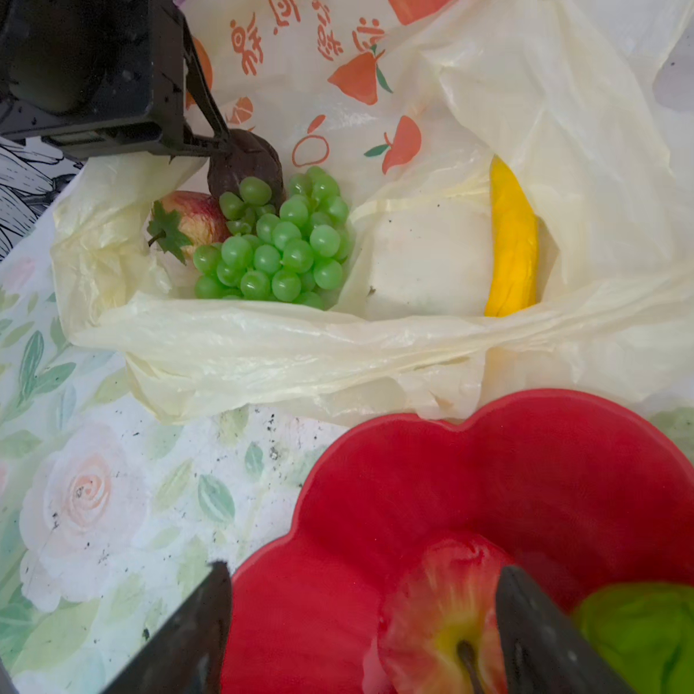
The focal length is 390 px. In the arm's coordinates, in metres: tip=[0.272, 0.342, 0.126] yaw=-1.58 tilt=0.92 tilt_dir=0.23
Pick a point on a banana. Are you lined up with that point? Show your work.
Banana: at (515, 240)
Spot straight below the gripper: (402, 578)
Error right in the image ≈ 0.064 m
Error up in the image ≈ 0.157 m
Image right, in the arm's axes = (cos(yaw), sin(yaw)) = (cos(-1.58), sin(-1.58)) = (-0.009, -1.000)
Image up, in the arm's axes = (-sin(yaw), cos(yaw)) = (1.000, -0.009)
Move = error right * image right + error up * image up = 0.064 * (-0.009, -1.000) + 0.157 * (1.000, -0.009) = (0.156, -0.065) m
New position = tip + move = (0.272, 0.342) + (0.156, -0.065) = (0.428, 0.277) m
Length of the move = sqrt(0.156^2 + (-0.065)^2) = 0.169 m
Lined up (within 0.02 m)? 0.169 >= 0.02, so no
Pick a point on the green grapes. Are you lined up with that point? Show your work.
Green grapes: at (280, 240)
Spot straight below the gripper: (402, 578)
Error right in the image ≈ -0.073 m
Error up in the image ≈ 0.174 m
Image right, in the arm's axes = (cos(yaw), sin(yaw)) = (cos(-1.58), sin(-1.58)) = (-0.009, -1.000)
Image up, in the arm's axes = (-sin(yaw), cos(yaw)) = (1.000, -0.009)
Move = error right * image right + error up * image up = -0.073 * (-0.009, -1.000) + 0.174 * (1.000, -0.009) = (0.175, 0.071) m
New position = tip + move = (0.272, 0.342) + (0.175, 0.071) = (0.447, 0.413) m
Length of the move = sqrt(0.175^2 + 0.071^2) = 0.189 m
Lined up (within 0.02 m)? 0.189 >= 0.02, so no
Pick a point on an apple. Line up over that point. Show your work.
Apple: at (445, 613)
Spot straight below the gripper: (402, 578)
Error right in the image ≈ 0.014 m
Error up in the image ≈ -0.010 m
Image right, in the arm's axes = (cos(yaw), sin(yaw)) = (cos(-1.58), sin(-1.58)) = (-0.009, -1.000)
Image up, in the arm's axes = (-sin(yaw), cos(yaw)) = (1.000, -0.009)
Move = error right * image right + error up * image up = 0.014 * (-0.009, -1.000) + (-0.010) * (1.000, -0.009) = (-0.010, -0.014) m
New position = tip + move = (0.272, 0.342) + (-0.010, -0.014) = (0.262, 0.328) m
Length of the move = sqrt((-0.010)^2 + (-0.014)^2) = 0.017 m
Already lined up (within 0.02 m)? 0.017 < 0.02, so yes
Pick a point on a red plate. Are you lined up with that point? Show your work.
Red plate: at (571, 469)
Spot straight below the gripper: (402, 578)
Error right in the image ≈ 0.069 m
Error up in the image ≈ 0.039 m
Image right, in the arm's axes = (cos(yaw), sin(yaw)) = (cos(-1.58), sin(-1.58)) = (-0.009, -1.000)
Image up, in the arm's axes = (-sin(yaw), cos(yaw)) = (1.000, -0.009)
Move = error right * image right + error up * image up = 0.069 * (-0.009, -1.000) + 0.039 * (1.000, -0.009) = (0.038, -0.069) m
New position = tip + move = (0.272, 0.342) + (0.038, -0.069) = (0.310, 0.273) m
Length of the move = sqrt(0.038^2 + (-0.069)^2) = 0.079 m
Lined up (within 0.02 m)? 0.079 >= 0.02, so no
